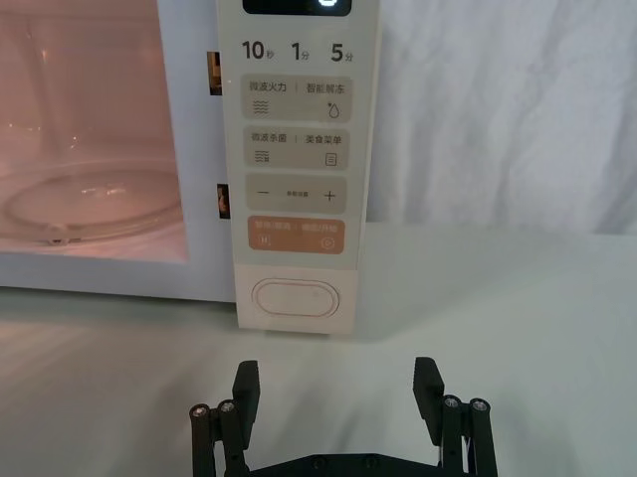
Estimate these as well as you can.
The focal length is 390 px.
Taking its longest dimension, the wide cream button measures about 6 cm.
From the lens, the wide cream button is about 26 cm away.
